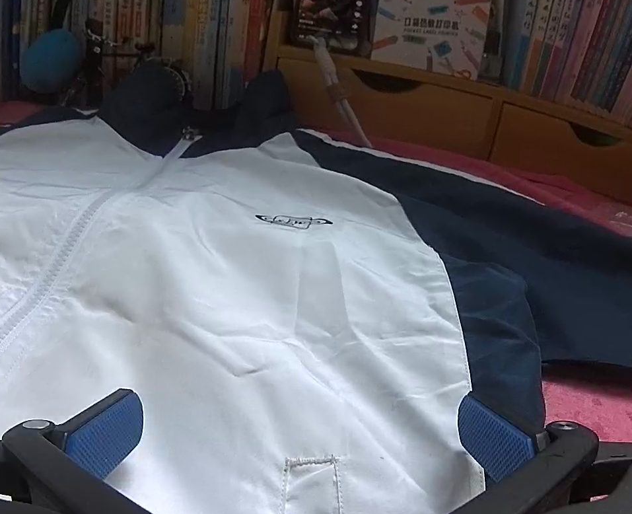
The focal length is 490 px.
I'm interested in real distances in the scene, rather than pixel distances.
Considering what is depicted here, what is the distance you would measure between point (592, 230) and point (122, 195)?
0.316 meters

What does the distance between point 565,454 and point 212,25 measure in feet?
1.764

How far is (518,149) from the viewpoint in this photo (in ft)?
1.597

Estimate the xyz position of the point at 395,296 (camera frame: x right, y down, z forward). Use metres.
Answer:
(0.038, 0.019, 0.234)

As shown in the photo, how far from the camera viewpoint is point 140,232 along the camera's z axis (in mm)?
240

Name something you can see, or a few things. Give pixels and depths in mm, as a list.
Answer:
- jacket (173, 286): 212 mm

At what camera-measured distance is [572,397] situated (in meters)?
0.212

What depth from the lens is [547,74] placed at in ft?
1.550

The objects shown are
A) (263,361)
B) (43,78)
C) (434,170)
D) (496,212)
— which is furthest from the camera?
(43,78)

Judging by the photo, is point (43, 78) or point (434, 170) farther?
point (43, 78)

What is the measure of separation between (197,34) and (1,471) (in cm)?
52.8

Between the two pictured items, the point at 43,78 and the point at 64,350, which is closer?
the point at 64,350

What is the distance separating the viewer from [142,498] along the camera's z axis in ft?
0.427

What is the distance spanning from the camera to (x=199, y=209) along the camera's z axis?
0.931 ft

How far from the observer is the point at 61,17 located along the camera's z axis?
0.456 m

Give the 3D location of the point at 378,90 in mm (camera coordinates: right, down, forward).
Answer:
(64, -169, 484)

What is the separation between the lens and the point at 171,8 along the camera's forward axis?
1.665 feet

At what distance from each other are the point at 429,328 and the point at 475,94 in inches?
13.69
